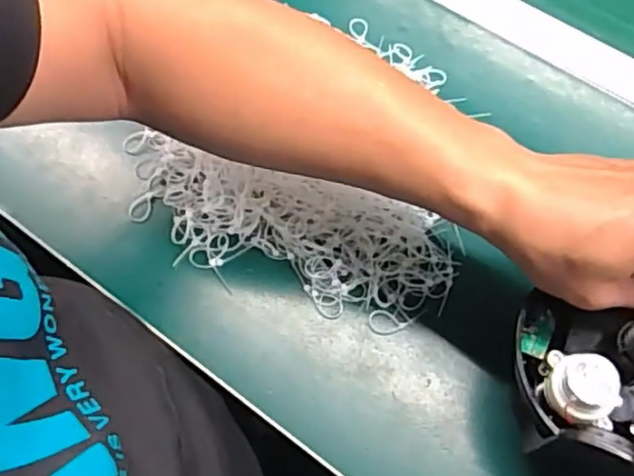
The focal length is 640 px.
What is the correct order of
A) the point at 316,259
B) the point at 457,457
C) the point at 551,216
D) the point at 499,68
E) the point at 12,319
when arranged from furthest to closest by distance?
the point at 499,68, the point at 316,259, the point at 457,457, the point at 551,216, the point at 12,319

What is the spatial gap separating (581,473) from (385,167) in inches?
8.40

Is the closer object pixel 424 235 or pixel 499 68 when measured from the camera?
pixel 424 235

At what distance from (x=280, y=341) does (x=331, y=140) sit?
0.154 metres

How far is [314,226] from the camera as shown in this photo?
1.400 ft

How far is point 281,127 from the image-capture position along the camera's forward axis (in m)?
0.324

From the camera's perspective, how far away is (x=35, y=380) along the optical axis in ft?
0.924

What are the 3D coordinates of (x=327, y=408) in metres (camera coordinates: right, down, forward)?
(0.007, 0.105, 0.400)

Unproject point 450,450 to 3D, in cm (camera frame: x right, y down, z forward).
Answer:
(8.1, 12.7, 38.5)

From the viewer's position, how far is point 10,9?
27.2 centimetres

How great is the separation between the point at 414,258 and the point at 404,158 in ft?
0.417

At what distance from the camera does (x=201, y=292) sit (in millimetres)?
432

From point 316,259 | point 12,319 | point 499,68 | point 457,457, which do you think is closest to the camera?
point 12,319

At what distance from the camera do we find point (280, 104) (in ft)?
1.045

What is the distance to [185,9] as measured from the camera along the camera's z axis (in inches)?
12.60

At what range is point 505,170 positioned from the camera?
316 millimetres

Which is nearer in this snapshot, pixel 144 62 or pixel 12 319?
pixel 12 319

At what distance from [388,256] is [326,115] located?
0.449 ft

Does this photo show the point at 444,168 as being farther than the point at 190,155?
No

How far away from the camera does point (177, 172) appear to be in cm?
45.5

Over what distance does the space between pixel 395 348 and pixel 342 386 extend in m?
0.041

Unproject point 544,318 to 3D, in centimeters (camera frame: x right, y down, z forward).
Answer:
(12.9, 4.6, 35.9)

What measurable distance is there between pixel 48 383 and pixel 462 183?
21.0 centimetres
